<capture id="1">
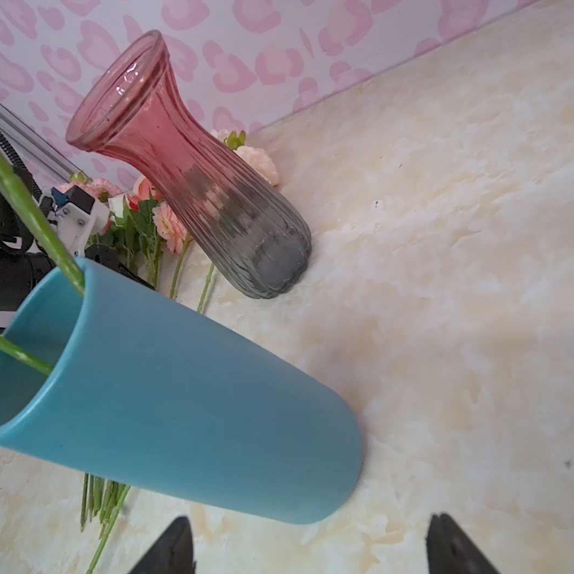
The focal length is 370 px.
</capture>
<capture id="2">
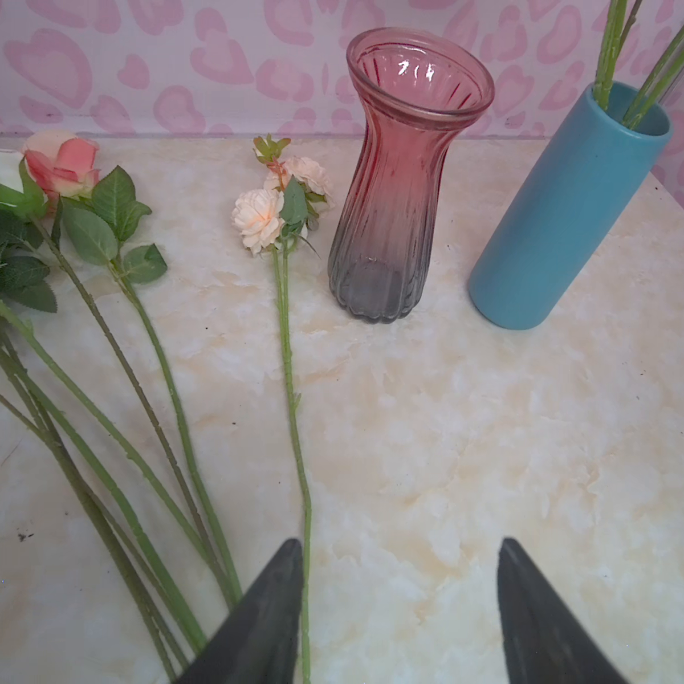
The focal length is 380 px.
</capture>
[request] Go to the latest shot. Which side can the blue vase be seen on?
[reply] right
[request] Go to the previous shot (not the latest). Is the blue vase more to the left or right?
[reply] left
